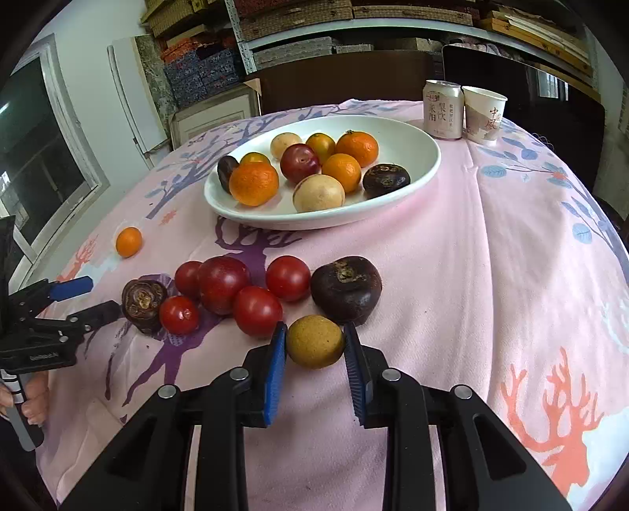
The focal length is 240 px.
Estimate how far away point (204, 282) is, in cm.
14.5
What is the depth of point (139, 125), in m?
0.955
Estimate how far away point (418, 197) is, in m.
0.205
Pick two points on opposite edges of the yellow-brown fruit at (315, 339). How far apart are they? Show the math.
True size ~ 2.8 cm
Edge pixels: (315, 314), (315, 369)
Size in pixels = 369 - 314 = 55 px
